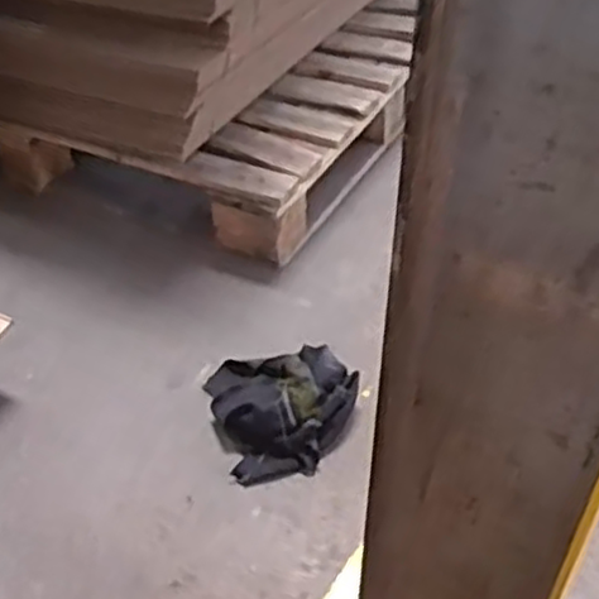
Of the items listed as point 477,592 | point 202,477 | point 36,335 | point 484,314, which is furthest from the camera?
point 36,335

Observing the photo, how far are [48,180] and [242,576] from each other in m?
1.006

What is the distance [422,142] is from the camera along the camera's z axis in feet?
1.446

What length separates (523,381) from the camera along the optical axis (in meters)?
0.527

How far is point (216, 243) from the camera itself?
5.350 feet

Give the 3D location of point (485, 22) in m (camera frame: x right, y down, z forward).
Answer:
(0.087, -0.128, 0.425)

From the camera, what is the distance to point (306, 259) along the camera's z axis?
1562 millimetres

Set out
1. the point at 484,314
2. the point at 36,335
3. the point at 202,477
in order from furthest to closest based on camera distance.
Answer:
the point at 36,335, the point at 202,477, the point at 484,314

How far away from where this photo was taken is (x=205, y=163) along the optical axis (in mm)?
1559

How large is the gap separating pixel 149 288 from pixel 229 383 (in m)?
0.351

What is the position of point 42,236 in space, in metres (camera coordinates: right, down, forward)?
(-0.505, -0.119, 1.694)

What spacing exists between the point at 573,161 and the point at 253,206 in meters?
1.111

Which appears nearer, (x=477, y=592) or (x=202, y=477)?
(x=477, y=592)

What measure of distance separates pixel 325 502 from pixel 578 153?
2.665 feet

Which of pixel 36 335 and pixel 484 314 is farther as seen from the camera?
pixel 36 335

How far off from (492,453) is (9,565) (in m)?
0.768

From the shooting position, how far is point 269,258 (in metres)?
1.549

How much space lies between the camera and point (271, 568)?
1.091 metres

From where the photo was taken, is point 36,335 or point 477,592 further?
point 36,335

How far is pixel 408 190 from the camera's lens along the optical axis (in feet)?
1.493

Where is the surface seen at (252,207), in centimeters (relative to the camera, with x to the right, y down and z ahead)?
(-8.4, -15.6, 152.5)

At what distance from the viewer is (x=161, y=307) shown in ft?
5.024

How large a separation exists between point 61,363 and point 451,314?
3.256 feet
